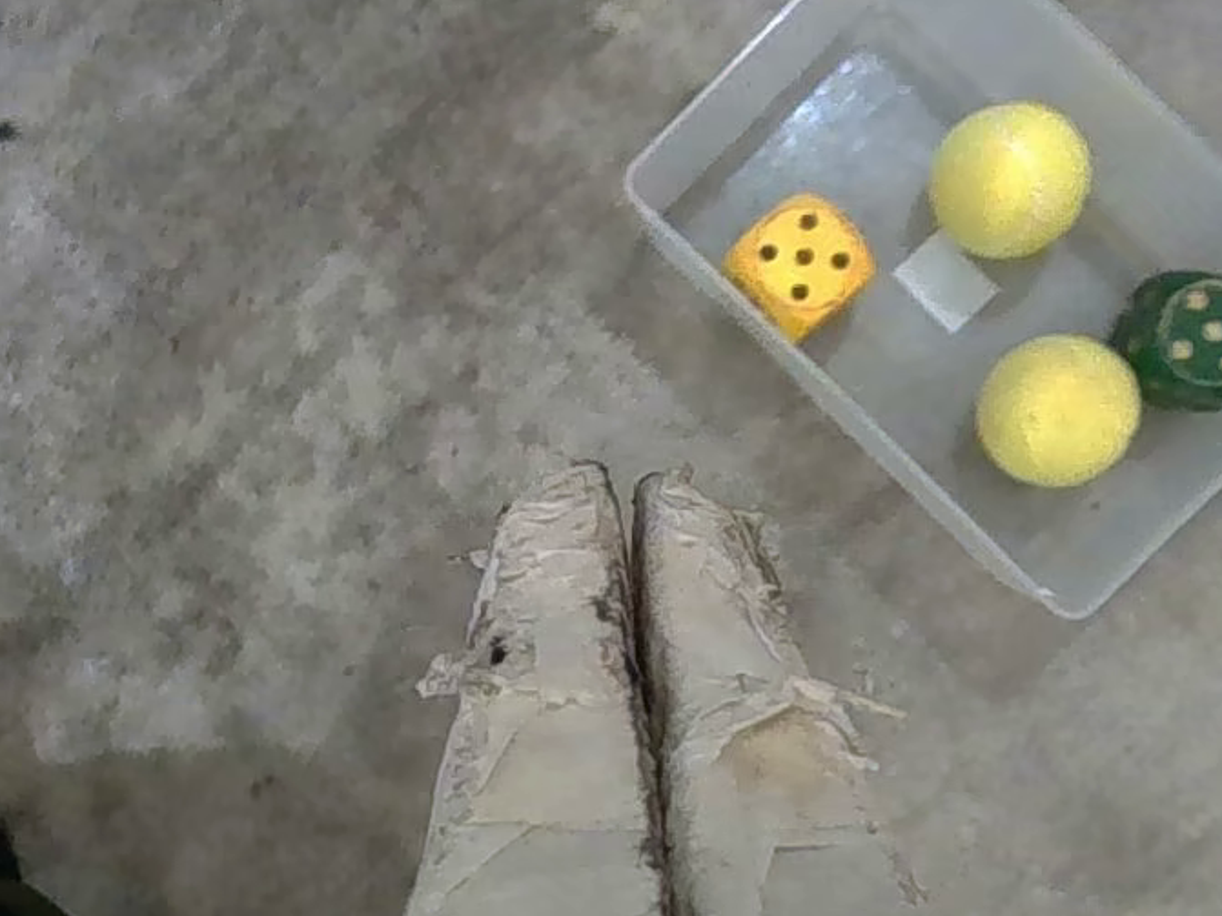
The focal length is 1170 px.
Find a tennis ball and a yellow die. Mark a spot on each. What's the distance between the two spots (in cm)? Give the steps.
Tennis ball: at (1015, 161), depth ≈ 49.0 cm
Yellow die: at (796, 266), depth ≈ 50.4 cm
Gap across the image ≈ 9.9 cm
Depth gap = 50.4 − 49.0 = 1.4 cm
Straight-line distance = √(gap across the image² + depth gap²) = √(9.9² + 1.4²) = 10.0 cm
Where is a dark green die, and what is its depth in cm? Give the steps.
Pixel: (1193, 330)
Opposite edges: (1182, 408), (1199, 272)
Size in pixels = √((1199 − 1182)² + (408 − 272)²) = 137 px
True size ≈ 5.7 cm
Distance from the camera = focal length × true size / size in pixels = 1170 × 5.7 / 137 = 48.7 cm
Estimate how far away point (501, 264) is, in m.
0.57
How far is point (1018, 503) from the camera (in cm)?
54.6
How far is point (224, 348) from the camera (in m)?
0.58
